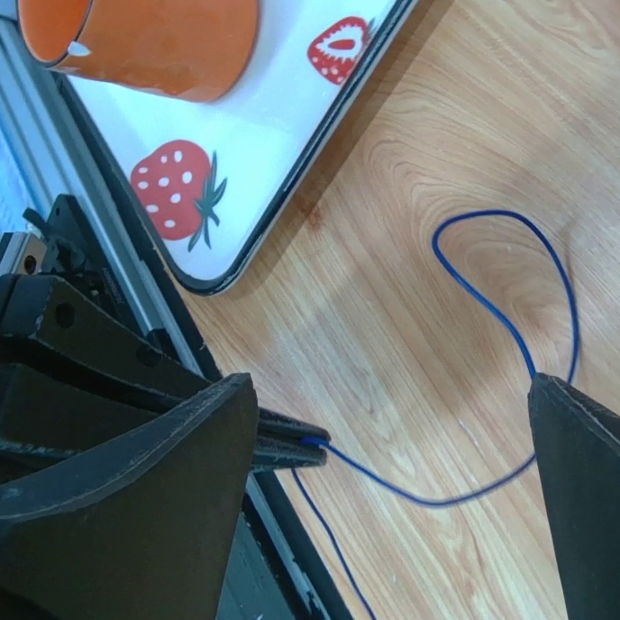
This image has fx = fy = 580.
If the gripper must move toward the orange mug, should it shift left or right in this view? Left.
If the orange mug were moved across to the opposite side of the gripper, which way would it go in the image, right or left? Right.
Someone sees this photo reflected in a mirror. Which half, right or left, should they look at to find the part of the glossy strawberry tray at x=214, y=159? Right.
